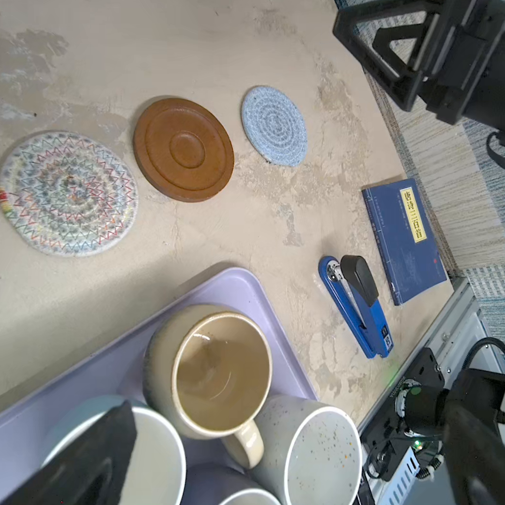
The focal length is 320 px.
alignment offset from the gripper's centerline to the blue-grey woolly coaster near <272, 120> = 0.03 m to the left, then 0.03 m up
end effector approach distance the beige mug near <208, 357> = 0.17 m
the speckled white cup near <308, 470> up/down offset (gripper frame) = 0.23 m down
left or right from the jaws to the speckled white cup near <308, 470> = right
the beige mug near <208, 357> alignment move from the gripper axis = 0.08 m to the left, then 0.14 m down
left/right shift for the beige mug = 0.08 m to the left
